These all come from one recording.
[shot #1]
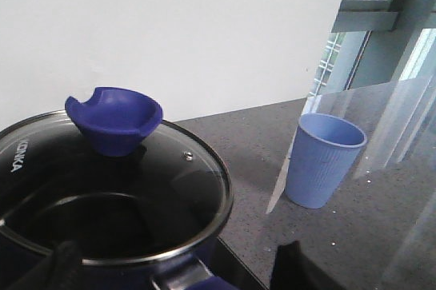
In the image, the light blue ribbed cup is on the right.
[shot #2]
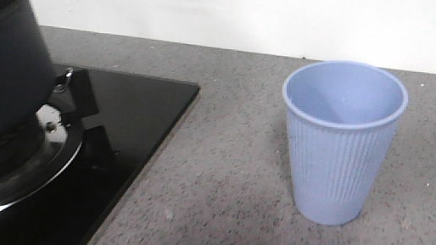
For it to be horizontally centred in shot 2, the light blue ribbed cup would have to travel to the left.
